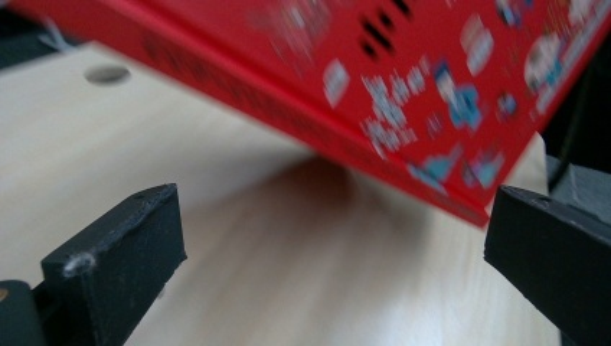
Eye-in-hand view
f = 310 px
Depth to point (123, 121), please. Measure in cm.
32.7 centimetres
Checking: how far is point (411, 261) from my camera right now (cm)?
24.9 centimetres
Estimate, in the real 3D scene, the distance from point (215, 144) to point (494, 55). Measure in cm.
24.9 centimetres
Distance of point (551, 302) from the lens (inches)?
2.5 inches
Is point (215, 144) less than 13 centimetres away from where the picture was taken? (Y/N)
N
